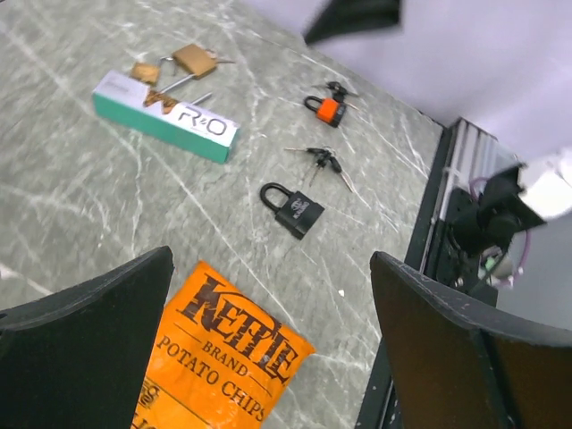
the depth at the spot at (169, 36)? No need to be exact.
58 cm
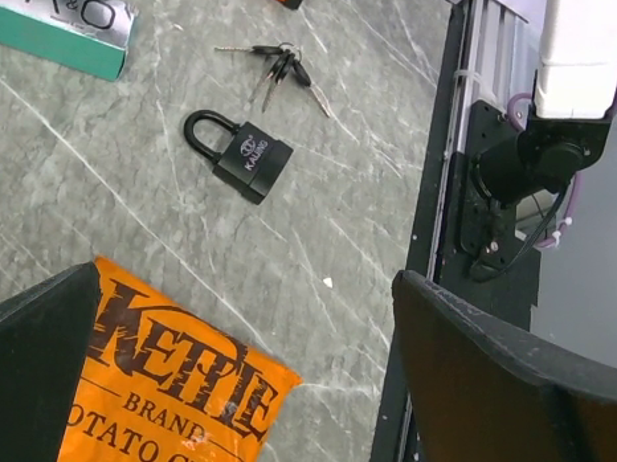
the depth at the spot at (133, 421)? No need to be exact.
31 cm
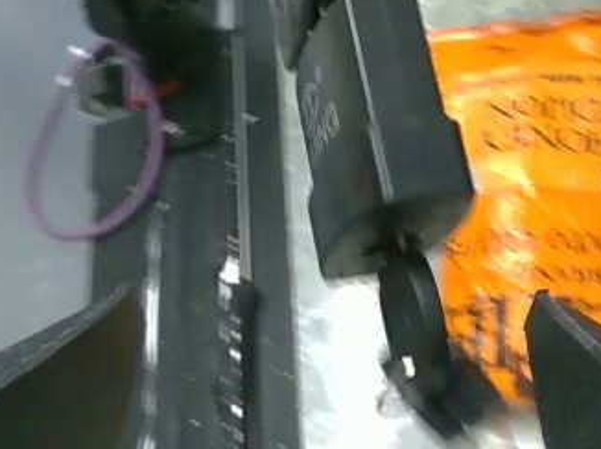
the depth at the spot at (177, 115)? No need to be exact.
60 cm
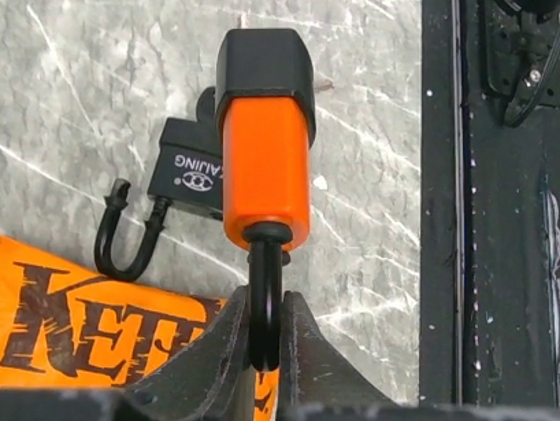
the depth at the spot at (494, 394)? No need to be exact.
34 cm
